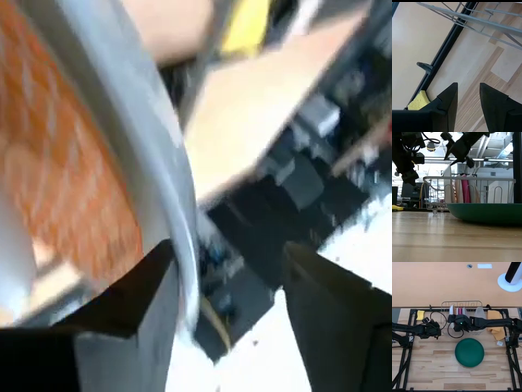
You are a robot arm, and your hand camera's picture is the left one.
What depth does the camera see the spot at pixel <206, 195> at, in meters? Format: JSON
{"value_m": 1.327}
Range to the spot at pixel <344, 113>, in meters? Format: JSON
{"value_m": 3.040}
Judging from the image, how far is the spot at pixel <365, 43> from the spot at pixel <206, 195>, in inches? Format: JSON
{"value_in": 94.5}
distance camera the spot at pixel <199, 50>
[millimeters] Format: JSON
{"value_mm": 463}
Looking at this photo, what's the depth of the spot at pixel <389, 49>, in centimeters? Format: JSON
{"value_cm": 279.4}
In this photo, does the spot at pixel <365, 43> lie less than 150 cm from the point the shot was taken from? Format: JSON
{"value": false}
